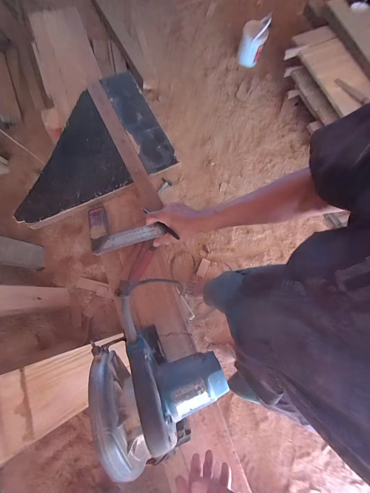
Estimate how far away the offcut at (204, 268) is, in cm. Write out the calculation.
Edges: (207, 259), (199, 276)
Physical size ~ 11.3 cm
Size in pixels = sqrt((207 - 199)**2 + (276 - 259)**2) = 19 px
Focal length ~ 220 px
Depth = focal length * physical size / size in pixels = 220 * 11.3 / 19 = 130.8 cm
